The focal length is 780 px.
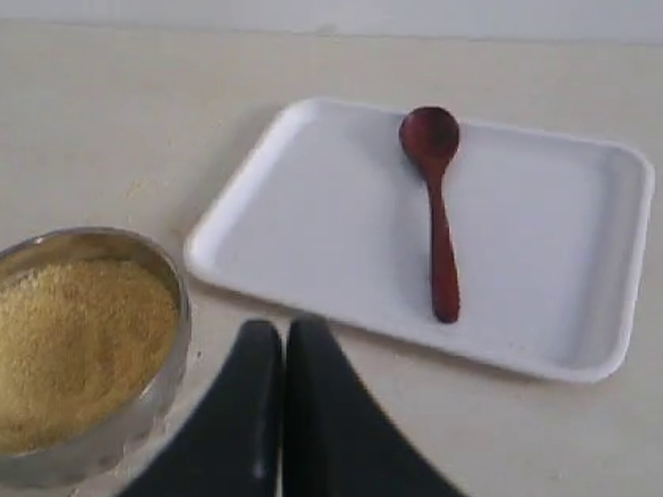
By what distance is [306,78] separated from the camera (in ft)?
2.094

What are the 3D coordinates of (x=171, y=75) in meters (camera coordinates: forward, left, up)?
(0.662, 0.139, 0.150)

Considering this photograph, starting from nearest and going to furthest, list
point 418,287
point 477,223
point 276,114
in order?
point 418,287 < point 477,223 < point 276,114

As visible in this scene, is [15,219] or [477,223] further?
[15,219]

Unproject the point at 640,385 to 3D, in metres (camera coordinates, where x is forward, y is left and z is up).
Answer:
(0.415, -0.155, -0.068)

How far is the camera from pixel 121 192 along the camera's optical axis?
555 millimetres

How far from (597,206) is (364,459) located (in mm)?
454

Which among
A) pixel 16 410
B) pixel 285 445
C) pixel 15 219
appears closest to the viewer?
pixel 285 445

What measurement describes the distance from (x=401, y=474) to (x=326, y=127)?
20.42 inches

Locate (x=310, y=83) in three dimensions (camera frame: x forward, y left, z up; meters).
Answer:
(0.632, 0.017, 0.136)

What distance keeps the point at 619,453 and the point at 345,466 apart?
1.135 feet

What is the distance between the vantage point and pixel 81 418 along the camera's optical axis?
373 millimetres

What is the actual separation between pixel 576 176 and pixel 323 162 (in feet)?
0.559

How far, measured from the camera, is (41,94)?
66.0 centimetres

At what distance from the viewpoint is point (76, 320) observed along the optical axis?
426mm

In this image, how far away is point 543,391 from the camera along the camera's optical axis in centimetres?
41.7

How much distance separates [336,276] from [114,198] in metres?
0.181

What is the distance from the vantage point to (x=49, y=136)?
0.613 metres

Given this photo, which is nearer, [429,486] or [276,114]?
[429,486]

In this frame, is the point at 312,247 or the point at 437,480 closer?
the point at 437,480

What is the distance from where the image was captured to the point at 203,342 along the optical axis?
45.6 centimetres

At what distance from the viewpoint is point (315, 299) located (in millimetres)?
465

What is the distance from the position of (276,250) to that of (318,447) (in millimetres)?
417
